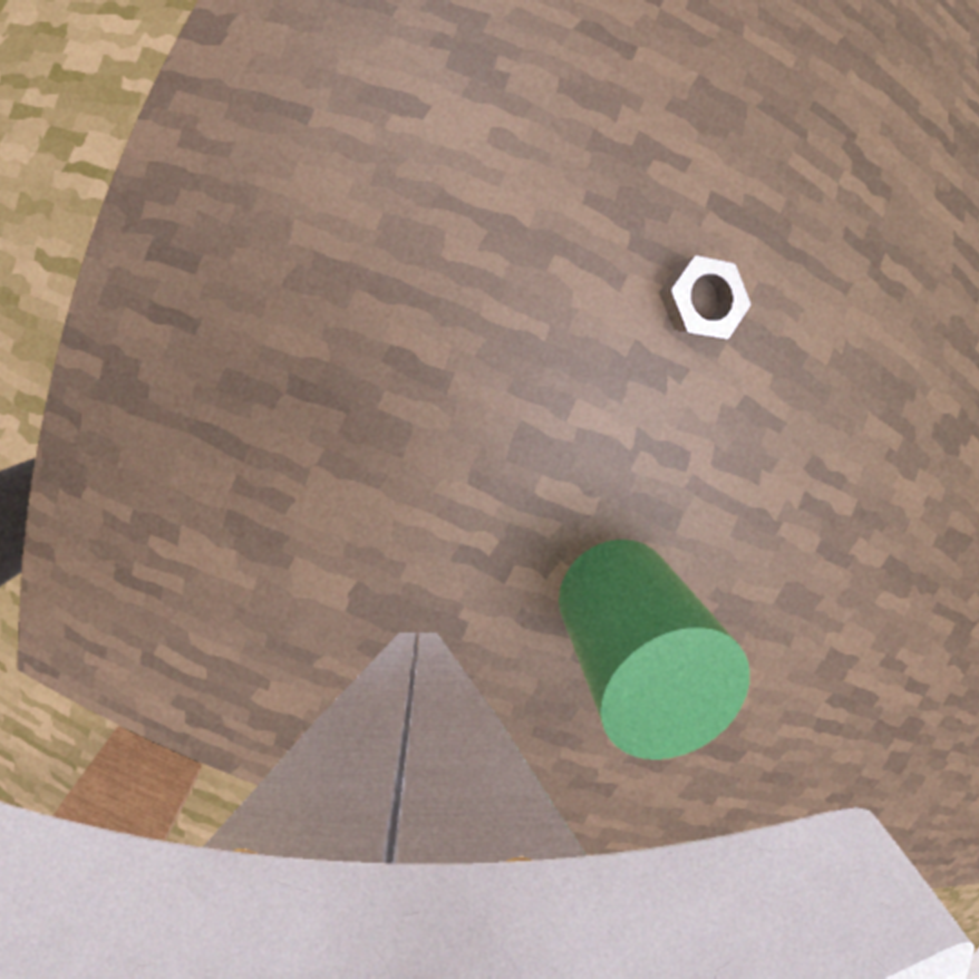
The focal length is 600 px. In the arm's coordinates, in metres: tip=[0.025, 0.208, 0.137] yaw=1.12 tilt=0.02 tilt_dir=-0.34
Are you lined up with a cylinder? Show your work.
Cylinder: at (649, 651)
Spot straight below the gripper: (430, 516)
Error right in the picture ≈ 0.074 m
Error up in the picture ≈ -0.021 m
Picture right, in the arm's axes = (cos(yaw), sin(yaw)) = (cos(1.12), sin(1.12)) = (0.436, 0.900)
Picture up, in the arm's axes = (-sin(yaw), cos(yaw)) = (-0.900, 0.436)
Move = error right · picture right + error up · picture up = 0.074 · (0.436, 0.900) + (-0.021) · (-0.900, 0.436) = (0.051, 0.057) m
Goal = tip + move = (0.025, 0.208) + (0.051, 0.057) = (0.076, 0.265) m
Distance to move = √(0.051² + 0.057²) = 0.076 m
Lined up (within 0.02 m)? 0.076 ≥ 0.02, so no
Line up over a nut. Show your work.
Nut: at (724, 292)
Spot straight below the gripper: (430, 516)
Error right in the picture ≈ 0.129 m
Error up in the picture ≈ 0.101 m
Picture right, in the arm's axes = (cos(yaw), sin(yaw)) = (cos(1.12), sin(1.12)) = (0.436, 0.900)
Picture up, in the arm's axes = (-sin(yaw), cos(yaw)) = (-0.900, 0.436)
Move = error right · picture right + error up · picture up = 0.129 · (0.436, 0.900) + 0.101 · (-0.900, 0.436) = (-0.035, 0.160) m
Goal = tip + move = (0.025, 0.208) + (-0.035, 0.160) = (-0.010, 0.368) m
Distance to move = √((-0.035)² + 0.160²) = 0.164 m
Lined up before the move (within 0.02 m)? 0.164 ≥ 0.02, so no
